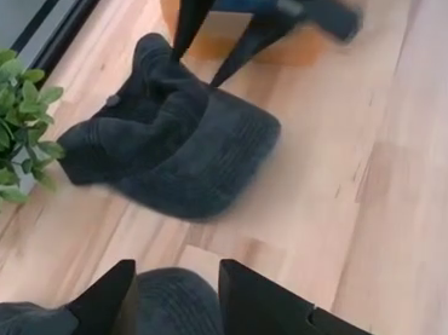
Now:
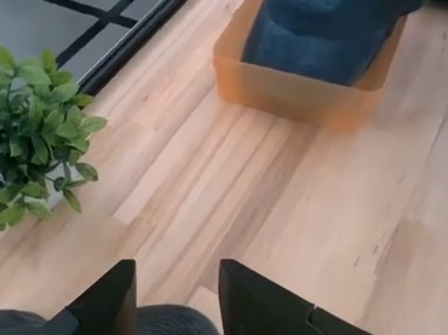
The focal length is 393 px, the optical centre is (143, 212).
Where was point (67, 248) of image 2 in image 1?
[49, 232]
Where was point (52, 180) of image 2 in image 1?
[19, 164]
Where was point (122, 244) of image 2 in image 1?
[103, 218]
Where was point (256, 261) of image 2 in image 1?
[238, 211]
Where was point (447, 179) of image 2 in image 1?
[415, 93]
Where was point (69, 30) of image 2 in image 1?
[20, 14]
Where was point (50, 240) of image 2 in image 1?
[30, 226]
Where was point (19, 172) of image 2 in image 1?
out of view
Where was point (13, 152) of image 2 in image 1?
out of view
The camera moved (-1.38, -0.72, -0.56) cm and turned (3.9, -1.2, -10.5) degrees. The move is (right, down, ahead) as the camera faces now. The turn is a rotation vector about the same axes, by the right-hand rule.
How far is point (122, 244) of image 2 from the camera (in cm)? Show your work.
Same point in image 1: (103, 218)
Lens distortion: small
Corrected for the turn = (103, 218) rotated by (-3.9, 1.2, 10.5) degrees = (108, 238)
Disparity in x = 108 − 122 = -14 px
Pixels from centre = 108 − 143 = -35 px
Depth = (focal length × move right − pixels from centre × move ahead) ÷ disparity = (393 × (-1.38) − (-35) × (-0.56)) ÷ (-14) = (-542.34 − 19.6) ÷ (-14) = -561.94 ÷ (-14) = 40.1 cm
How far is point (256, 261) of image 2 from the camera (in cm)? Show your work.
Same point in image 1: (238, 211)
Lens distortion: small
Corrected for the turn = (238, 211) rotated by (-3.9, 1.2, 10.5) degrees = (243, 256)
Disparity in x = 243 − 256 = -13 px
Pixels from centre = 243 − 143 = 100 px
Depth = (focal length × move right − pixels from centre × move ahead) ÷ disparity = (393 × (-1.38) − 100 × (-0.56)) ÷ (-13) = (-542.34 − (-56)) ÷ (-13) = -486.34 ÷ (-13) = 37.4 cm
